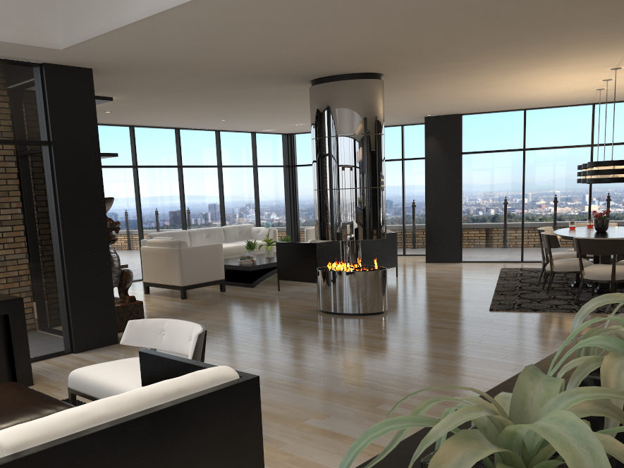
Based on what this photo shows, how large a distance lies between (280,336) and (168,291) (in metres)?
3.92

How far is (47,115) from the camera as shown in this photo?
5.85m

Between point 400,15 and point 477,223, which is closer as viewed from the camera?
point 400,15

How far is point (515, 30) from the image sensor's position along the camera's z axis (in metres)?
5.49

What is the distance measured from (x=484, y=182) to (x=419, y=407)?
1149cm

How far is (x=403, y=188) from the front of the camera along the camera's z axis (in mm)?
13367

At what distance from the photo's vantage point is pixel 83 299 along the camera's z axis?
6.07 metres

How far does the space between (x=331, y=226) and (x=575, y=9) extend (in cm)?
339

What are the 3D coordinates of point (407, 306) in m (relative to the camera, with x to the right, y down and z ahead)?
(1.20, 0.91, 7.75)

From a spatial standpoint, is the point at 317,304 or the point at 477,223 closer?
the point at 317,304

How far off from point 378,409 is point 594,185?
852 centimetres

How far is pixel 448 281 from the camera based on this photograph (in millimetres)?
9665

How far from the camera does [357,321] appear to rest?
7.02 metres

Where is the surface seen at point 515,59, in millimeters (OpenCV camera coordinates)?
(2120, -1802, 6762)

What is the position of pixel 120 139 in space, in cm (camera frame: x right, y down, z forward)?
(-332, -164, 1099)

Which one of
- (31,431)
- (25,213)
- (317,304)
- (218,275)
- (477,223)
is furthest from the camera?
(477,223)

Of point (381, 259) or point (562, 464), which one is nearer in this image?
point (562, 464)

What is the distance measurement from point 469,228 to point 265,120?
4.29 meters

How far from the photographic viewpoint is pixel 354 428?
3828 mm

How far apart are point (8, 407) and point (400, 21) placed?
3.87 metres

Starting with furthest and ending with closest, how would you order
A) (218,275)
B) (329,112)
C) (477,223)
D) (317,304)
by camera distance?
(477,223), (218,275), (317,304), (329,112)

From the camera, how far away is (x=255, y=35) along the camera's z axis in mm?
5209

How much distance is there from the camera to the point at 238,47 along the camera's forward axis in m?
5.60
